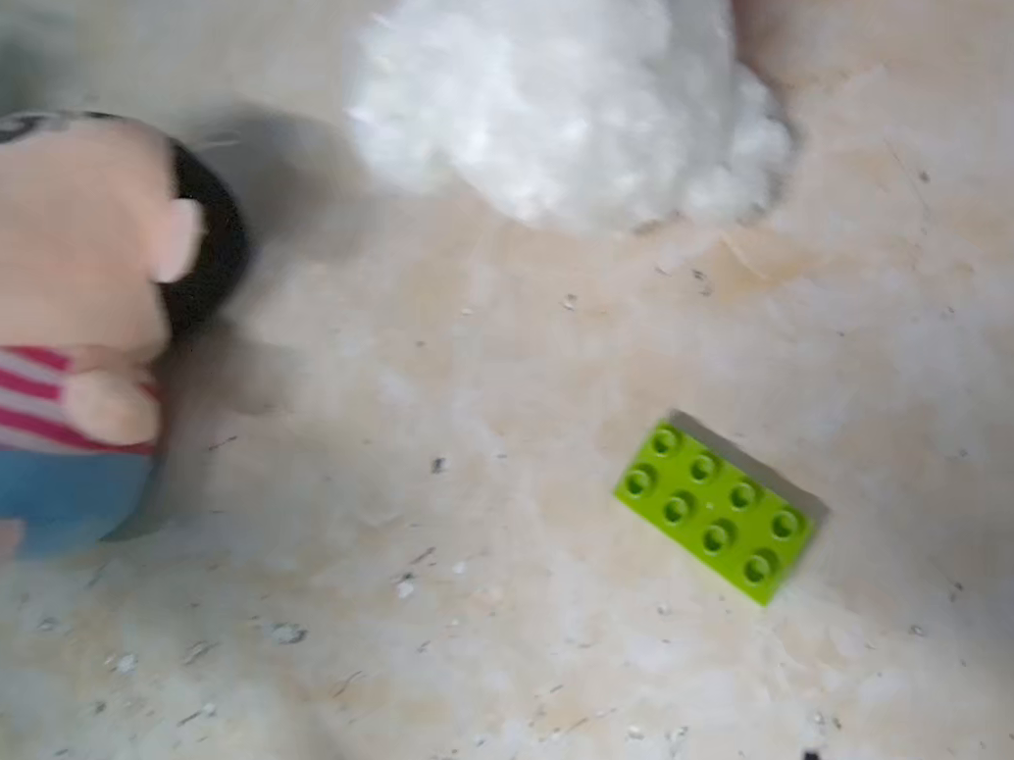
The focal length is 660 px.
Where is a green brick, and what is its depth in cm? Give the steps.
Position in the image: (685, 489)
Opposite edges: (635, 458), (792, 565)
Size in pixels = √((792 − 635)² + (565 − 458)²) = 190 px
Real size ≈ 6.0 cm
Depth = focal length × real size / size in pixels = 660 × 6.0 / 190 = 20.8 cm
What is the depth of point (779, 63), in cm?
26.5
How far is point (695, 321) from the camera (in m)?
0.247
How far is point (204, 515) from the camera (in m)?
0.283
